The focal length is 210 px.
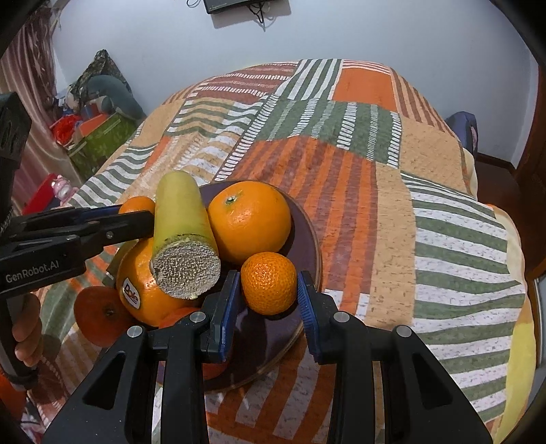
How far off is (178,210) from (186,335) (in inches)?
2.85

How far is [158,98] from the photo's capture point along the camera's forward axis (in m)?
1.109

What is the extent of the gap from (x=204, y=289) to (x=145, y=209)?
85 mm

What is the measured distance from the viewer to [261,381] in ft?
0.335

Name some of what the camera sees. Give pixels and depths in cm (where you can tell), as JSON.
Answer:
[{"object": "wall", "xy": [375, 30]}, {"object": "Dole-stickered orange", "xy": [141, 290], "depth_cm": 10.9}]

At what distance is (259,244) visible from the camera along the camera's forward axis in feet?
0.447

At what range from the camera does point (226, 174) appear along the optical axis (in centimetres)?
25.1

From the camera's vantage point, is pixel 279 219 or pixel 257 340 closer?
pixel 257 340

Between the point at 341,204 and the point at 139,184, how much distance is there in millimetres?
278

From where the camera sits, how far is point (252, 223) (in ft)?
0.437

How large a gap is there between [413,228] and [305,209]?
9.7 centimetres

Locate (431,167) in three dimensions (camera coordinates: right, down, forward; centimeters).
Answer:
(22.5, -8.1, 21.7)

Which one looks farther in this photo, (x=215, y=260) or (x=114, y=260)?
(x=114, y=260)

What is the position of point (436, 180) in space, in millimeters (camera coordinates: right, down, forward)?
(226, -61, 208)

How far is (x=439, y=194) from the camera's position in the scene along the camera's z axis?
0.161 metres

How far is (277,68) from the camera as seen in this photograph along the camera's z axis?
0.388 metres

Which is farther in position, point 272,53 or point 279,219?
point 272,53

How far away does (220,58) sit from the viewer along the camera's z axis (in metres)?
0.890
